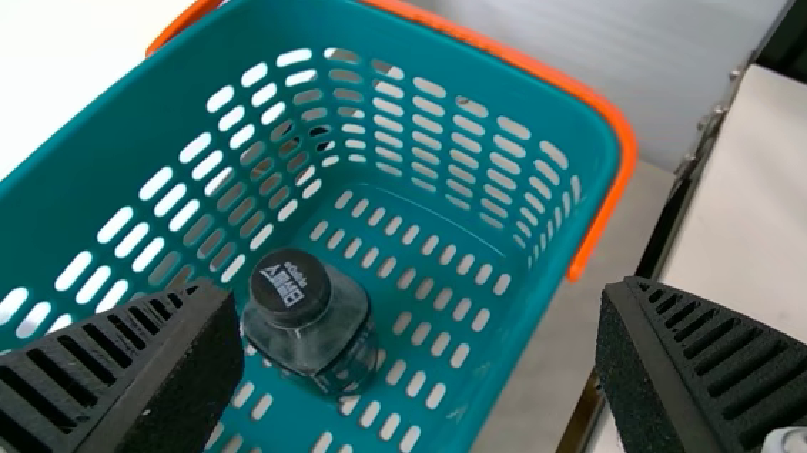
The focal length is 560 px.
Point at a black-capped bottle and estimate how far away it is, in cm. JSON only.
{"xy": [314, 324], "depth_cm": 30.5}
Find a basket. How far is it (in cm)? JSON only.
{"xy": [471, 140], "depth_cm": 41.3}
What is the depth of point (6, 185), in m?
0.267
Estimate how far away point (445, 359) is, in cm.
44.4
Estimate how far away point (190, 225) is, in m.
0.382
